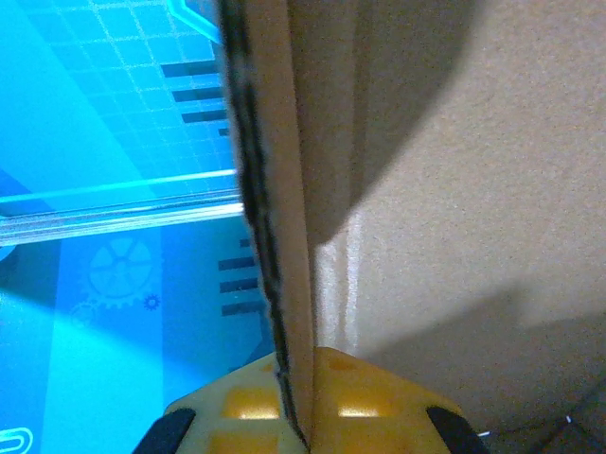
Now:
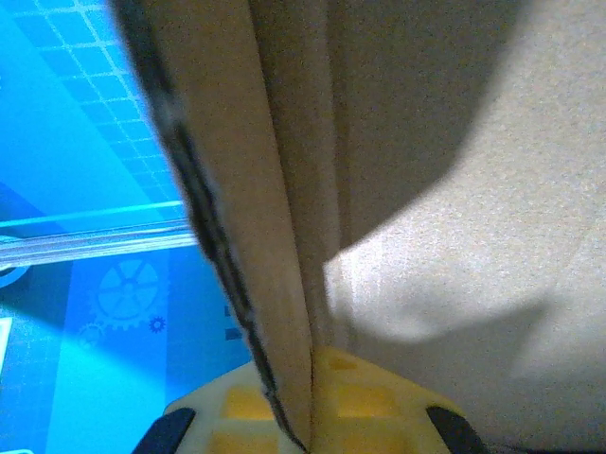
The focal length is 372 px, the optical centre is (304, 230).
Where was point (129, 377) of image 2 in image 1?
[125, 355]
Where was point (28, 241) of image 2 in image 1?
[14, 220]
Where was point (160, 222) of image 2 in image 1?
[152, 199]
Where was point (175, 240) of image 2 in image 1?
[168, 218]
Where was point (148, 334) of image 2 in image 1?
[142, 312]
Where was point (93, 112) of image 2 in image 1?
[84, 81]
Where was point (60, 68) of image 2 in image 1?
[49, 33]
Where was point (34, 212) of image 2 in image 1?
[20, 189]
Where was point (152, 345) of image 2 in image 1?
[148, 323]
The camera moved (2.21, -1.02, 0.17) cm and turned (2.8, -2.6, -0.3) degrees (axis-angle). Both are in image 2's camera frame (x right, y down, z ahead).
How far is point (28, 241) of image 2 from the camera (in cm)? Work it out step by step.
In image 1: (14, 220)
Lens distortion: small
Corrected for the turn = (14, 220) rotated by (-2.8, 2.6, 0.3) degrees = (40, 237)
Shift in x = 40 - 28 = 12 px
Pixels from centre = 40 - 304 = -264 px
Depth = (focal length * move right - pixels from centre * move ahead) / shift = (372 * 2.21 - (-264) * 0.17) / 12 = (822.12 - (-44.88)) / 12 = 867 / 12 = 72.2 cm
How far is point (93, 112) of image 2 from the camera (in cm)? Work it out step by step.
In image 1: (84, 81)
Lens distortion: small
Corrected for the turn = (84, 81) rotated by (-2.8, 2.6, 0.3) degrees = (111, 104)
Shift in x = 111 - 93 = 18 px
Pixels from centre = 111 - 304 = -193 px
Depth = (focal length * move right - pixels from centre * move ahead) / shift = (372 * 2.21 - (-193) * 0.17) / 18 = (822.12 - (-32.81)) / 18 = 854.93 / 18 = 47.5 cm
